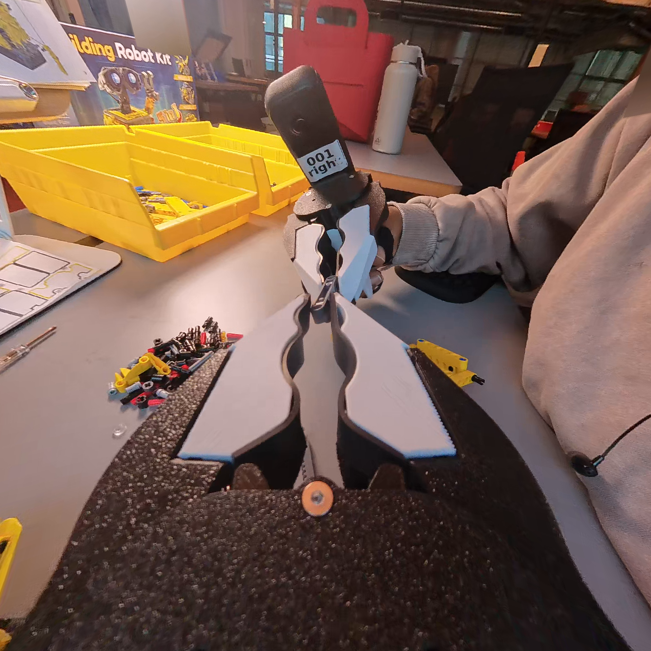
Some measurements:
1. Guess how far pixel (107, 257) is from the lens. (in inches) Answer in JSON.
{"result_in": 13.6}
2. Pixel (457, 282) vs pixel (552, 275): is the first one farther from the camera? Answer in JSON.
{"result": true}
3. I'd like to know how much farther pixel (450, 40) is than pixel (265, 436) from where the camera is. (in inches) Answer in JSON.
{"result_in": 176.5}
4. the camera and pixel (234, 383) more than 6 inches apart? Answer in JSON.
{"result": false}
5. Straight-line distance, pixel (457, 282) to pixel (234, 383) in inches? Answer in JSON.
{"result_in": 14.7}
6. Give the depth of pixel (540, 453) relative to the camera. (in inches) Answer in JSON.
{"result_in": 8.6}
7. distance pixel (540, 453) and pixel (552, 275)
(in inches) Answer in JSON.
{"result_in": 6.6}
